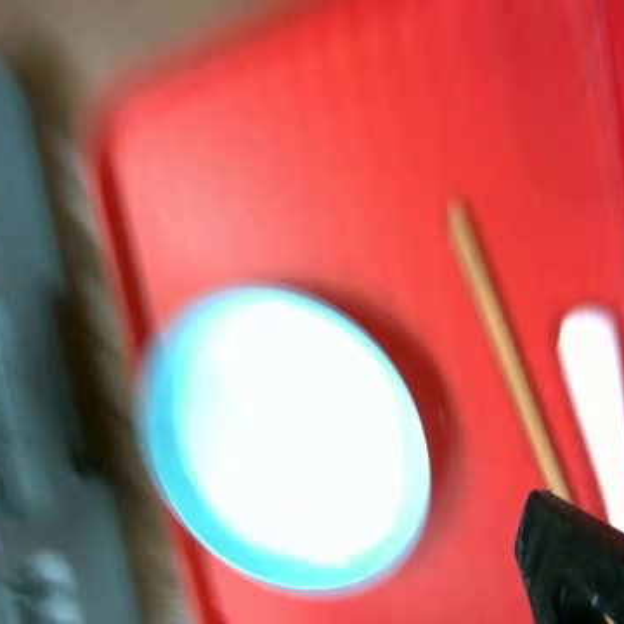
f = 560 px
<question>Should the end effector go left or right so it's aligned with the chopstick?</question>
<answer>right</answer>
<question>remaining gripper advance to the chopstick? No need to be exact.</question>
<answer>194 millimetres</answer>
